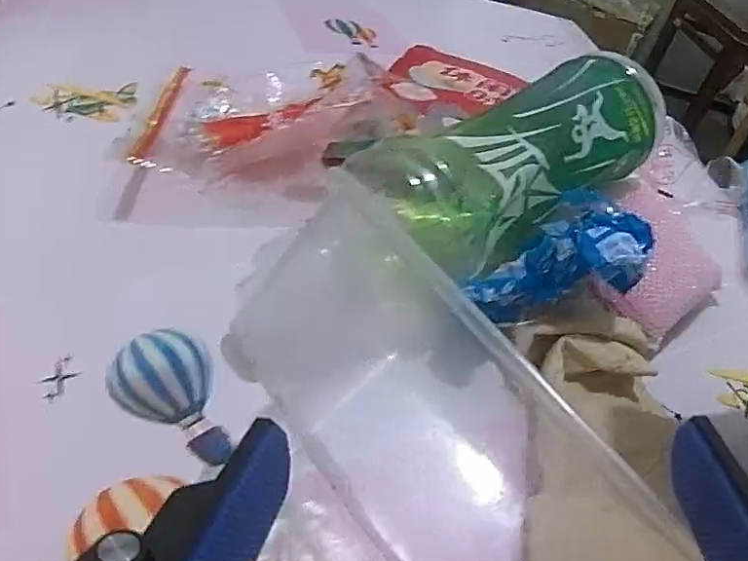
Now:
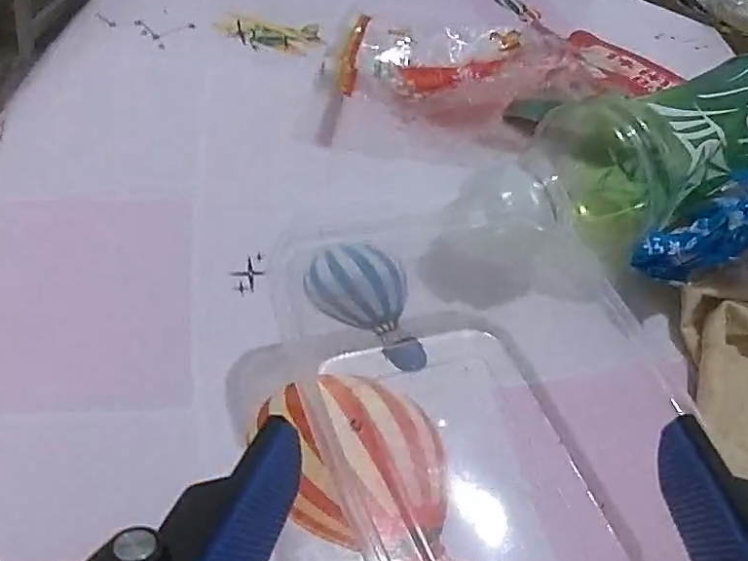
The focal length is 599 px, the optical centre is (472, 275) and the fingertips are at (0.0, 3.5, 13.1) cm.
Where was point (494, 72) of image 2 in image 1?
[300, 116]
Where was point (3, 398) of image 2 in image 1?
out of view
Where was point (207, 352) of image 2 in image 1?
[21, 469]
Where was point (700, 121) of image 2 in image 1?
[514, 145]
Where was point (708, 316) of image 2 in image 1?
[545, 356]
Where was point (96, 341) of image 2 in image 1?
out of view
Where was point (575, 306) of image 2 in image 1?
[393, 366]
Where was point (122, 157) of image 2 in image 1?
out of view
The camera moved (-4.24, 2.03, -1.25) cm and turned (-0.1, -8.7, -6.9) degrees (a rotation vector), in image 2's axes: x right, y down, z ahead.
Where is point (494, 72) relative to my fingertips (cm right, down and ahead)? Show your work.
Same point in image 1: (300, 116)
Lens distortion: too large to triangulate
Depth by eye ≈ 32.6 cm
Right of the camera ≈ 1.3 cm
Down from the camera ≈ -11.5 cm
From the fingertips = (right, down, depth) − fingertips = (1.3, -11.5, 32.6) − (0.0, 3.5, 13.1) = (1.3, -15.0, 19.5) cm
Is that point where the fingertips would close? no
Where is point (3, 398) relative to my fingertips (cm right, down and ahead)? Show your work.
Same point in image 1: out of view, so can't triangulate
Depth by eye ≈ 14.0 cm
Right of the camera ≈ -14.5 cm
Down from the camera ≈ 3.8 cm
From the fingertips = (right, down, depth) − fingertips = (-14.5, 3.8, 14.0) − (0.0, 3.5, 13.1) = (-14.5, 0.3, 0.9) cm
Is that point where the fingertips would close? no
